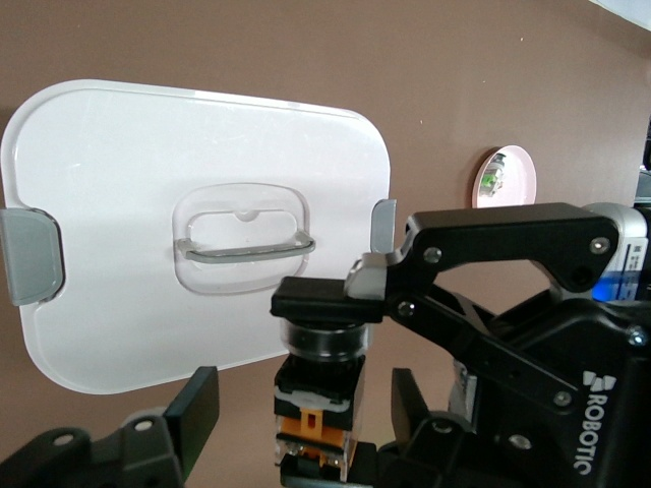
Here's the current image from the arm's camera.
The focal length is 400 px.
Could you work out how far sideways the hand needs to shift to line up with the orange switch seen at (x=315, y=402)? -> Right by 0.6 cm.
